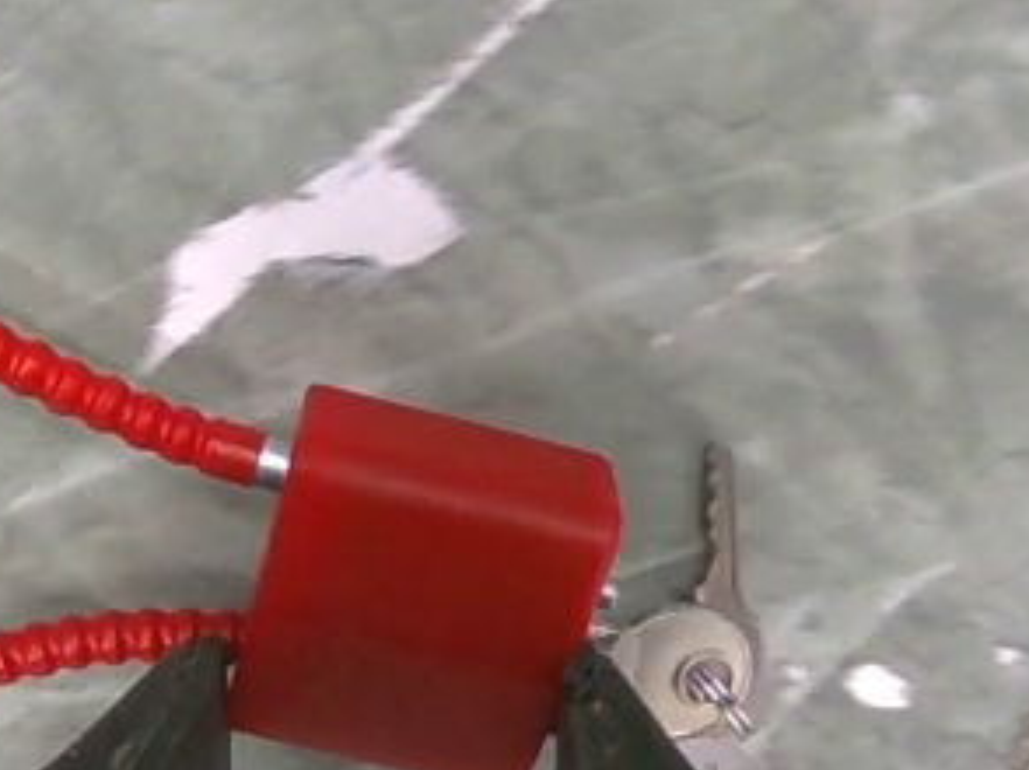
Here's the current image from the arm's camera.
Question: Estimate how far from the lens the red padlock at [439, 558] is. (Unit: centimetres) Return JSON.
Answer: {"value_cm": 13.8}

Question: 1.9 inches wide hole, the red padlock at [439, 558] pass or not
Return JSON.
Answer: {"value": true}

